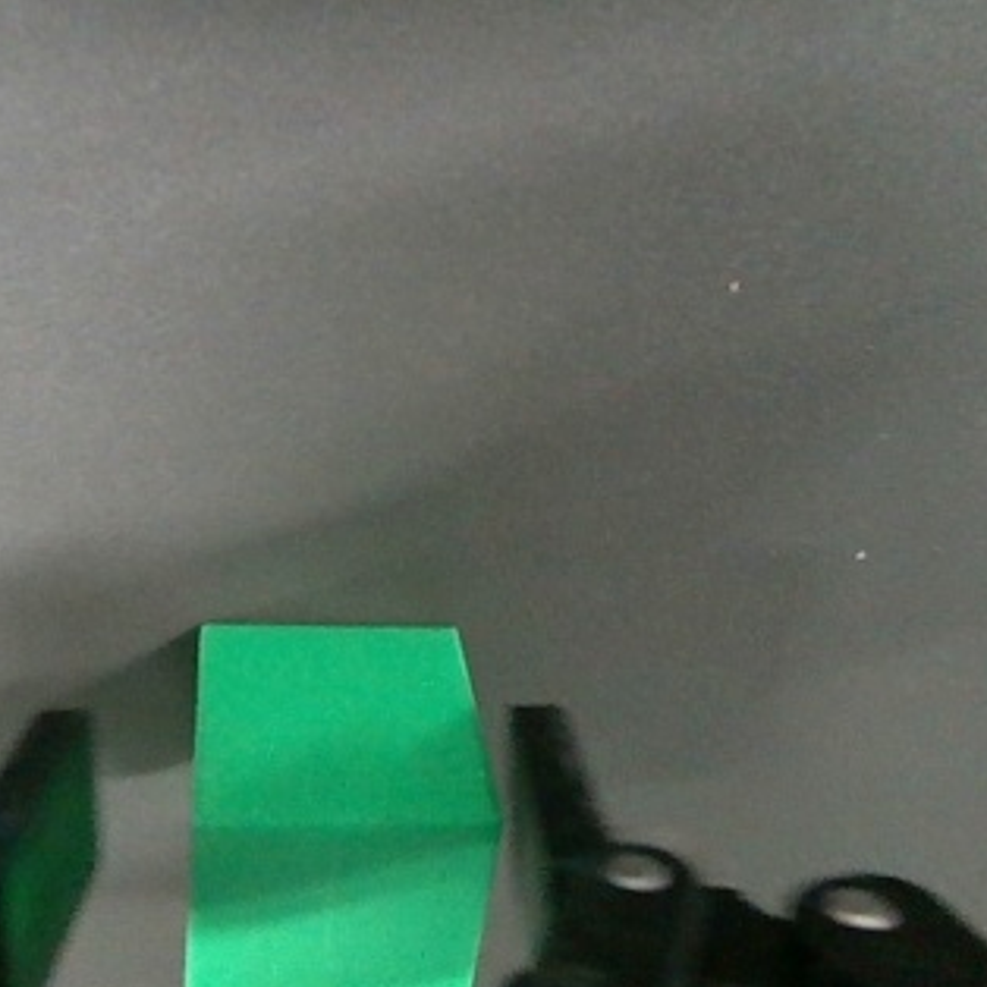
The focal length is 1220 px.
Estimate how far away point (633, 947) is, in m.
0.102
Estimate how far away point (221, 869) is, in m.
0.131
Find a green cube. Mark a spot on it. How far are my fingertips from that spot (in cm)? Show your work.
Where the fingertips would meet: pixel (304, 823), depth ~ 16.4 cm
Green cube: pixel (347, 803), depth ~ 13.3 cm
Ahead = object depth - fingertip depth = 13.3 - 16.4 = -3.1 cm
Right of the fingertips ~ 0.7 cm
Down from the fingertips ~ -1.4 cm
Straight-line distance = sqrt(ahead**2 + right**2 + down**2) = sqrt((-3.1)**2 + 0.7**2 + (-1.4)**2) = 3.5 cm
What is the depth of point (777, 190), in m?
0.141
